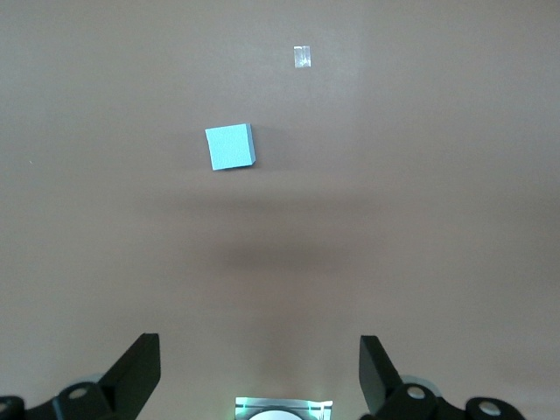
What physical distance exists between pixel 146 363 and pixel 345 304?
20.90 inches

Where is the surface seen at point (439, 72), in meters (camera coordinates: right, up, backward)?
(0.240, 0.217, -0.515)

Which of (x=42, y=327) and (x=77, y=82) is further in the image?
(x=42, y=327)

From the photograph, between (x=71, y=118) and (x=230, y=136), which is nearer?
(x=230, y=136)

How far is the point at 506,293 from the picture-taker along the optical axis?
620mm

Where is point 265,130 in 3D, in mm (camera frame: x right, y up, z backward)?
(-27, 133, -542)

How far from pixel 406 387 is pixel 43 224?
0.665m

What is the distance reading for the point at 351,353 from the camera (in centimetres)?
65.8

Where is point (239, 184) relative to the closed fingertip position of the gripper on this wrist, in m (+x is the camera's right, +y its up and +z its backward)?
(-0.062, 0.112, -0.402)

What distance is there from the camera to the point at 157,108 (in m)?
0.534

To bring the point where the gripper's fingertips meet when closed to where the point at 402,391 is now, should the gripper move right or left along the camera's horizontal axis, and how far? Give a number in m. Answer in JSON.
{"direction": "right", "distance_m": 0.048}

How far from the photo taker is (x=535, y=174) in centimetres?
55.8

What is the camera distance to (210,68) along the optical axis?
1.695ft

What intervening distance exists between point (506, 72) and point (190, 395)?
0.814 metres

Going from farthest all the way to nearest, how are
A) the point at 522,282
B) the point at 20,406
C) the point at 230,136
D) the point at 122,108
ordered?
the point at 522,282 → the point at 122,108 → the point at 230,136 → the point at 20,406

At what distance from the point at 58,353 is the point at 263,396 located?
1.369ft

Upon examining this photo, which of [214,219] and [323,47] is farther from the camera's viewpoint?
[214,219]

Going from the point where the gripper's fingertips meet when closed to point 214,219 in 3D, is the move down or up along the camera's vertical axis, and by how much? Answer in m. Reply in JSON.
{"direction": "up", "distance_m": 0.053}

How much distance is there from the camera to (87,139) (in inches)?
21.54

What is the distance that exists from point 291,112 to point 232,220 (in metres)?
0.204

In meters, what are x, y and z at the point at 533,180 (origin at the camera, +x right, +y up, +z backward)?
(0.419, 0.055, -0.561)

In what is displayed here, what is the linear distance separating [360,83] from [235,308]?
1.460 feet

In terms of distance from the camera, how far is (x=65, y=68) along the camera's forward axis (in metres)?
0.517

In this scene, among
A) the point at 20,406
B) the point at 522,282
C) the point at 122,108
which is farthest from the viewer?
the point at 522,282

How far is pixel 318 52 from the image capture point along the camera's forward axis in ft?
1.671

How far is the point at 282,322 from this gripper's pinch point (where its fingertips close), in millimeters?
496

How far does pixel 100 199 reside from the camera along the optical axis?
575 mm
